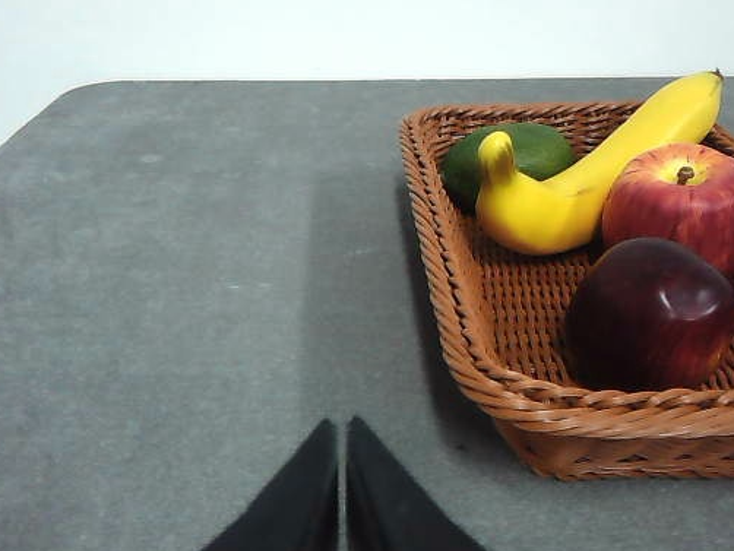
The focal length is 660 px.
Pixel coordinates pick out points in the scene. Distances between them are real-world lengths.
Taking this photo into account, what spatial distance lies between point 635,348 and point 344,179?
11.27 inches

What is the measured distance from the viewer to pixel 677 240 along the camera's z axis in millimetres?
313

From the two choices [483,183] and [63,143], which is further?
[63,143]

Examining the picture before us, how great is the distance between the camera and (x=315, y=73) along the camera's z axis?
0.69 m

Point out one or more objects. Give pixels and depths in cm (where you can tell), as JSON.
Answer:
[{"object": "red apple", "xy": [680, 198], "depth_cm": 31.4}, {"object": "dark maroon plum", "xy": [655, 313], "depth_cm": 25.3}, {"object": "banana", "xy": [581, 176], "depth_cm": 37.2}, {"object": "wicker basket", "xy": [493, 366], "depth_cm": 22.2}, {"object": "green fruit", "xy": [522, 155]}]

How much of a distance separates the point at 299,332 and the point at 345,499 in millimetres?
109

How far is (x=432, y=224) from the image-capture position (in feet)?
1.02

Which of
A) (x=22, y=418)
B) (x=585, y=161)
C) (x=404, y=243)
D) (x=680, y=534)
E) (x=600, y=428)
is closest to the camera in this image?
(x=600, y=428)

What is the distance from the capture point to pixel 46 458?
266 mm

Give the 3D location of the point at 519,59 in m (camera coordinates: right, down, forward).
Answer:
(0.159, -0.226, 0.702)

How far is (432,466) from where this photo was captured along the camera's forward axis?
267 mm

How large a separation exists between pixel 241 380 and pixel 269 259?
10.9cm

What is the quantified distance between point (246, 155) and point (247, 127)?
0.07 meters

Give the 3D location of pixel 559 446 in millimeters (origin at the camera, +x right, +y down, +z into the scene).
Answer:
(68, 61, 238)

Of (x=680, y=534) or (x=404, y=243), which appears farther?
(x=404, y=243)

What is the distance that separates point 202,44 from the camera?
0.67 m

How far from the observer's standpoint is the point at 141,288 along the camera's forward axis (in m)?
0.37

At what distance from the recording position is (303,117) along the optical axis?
61.1 centimetres
